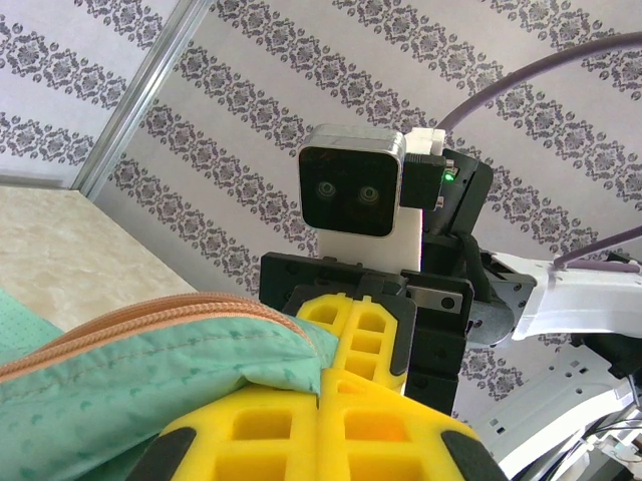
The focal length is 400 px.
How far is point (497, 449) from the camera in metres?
0.389

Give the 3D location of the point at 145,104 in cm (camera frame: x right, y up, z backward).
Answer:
(-34.2, 28.3, -79.5)

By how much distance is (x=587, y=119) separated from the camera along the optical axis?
2.124 feet

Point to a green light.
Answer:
(446,175)

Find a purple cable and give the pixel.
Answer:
[513,84]

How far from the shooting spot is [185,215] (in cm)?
80.3

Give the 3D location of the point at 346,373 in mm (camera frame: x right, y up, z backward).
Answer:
(7, -28, -86)

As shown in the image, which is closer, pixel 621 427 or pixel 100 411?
pixel 100 411

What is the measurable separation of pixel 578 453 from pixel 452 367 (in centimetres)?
67.3

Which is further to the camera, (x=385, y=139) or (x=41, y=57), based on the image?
(x=41, y=57)

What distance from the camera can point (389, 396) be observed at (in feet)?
0.248

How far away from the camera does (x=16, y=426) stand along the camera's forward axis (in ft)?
0.262

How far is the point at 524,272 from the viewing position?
0.314 m

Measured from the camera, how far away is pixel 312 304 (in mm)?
162

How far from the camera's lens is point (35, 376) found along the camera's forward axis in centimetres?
8.9

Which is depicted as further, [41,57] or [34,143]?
[34,143]

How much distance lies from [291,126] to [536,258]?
19.63 inches

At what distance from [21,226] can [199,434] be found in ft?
2.132

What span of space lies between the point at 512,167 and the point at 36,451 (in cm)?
73.8
